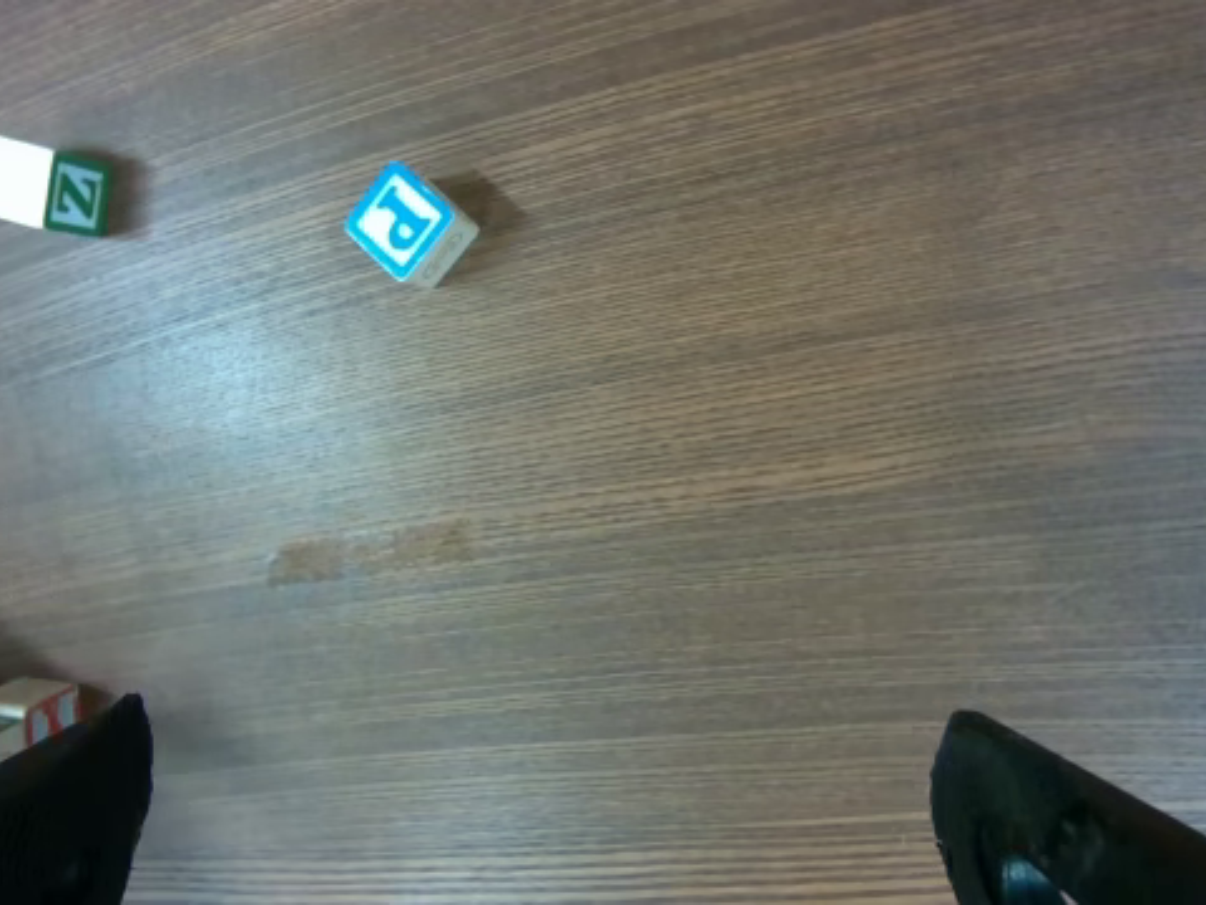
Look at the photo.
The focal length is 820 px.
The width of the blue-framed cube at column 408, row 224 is 3.9 cm.
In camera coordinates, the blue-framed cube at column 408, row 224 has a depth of 27.3 cm.
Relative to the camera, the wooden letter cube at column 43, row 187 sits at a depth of 30.5 cm.
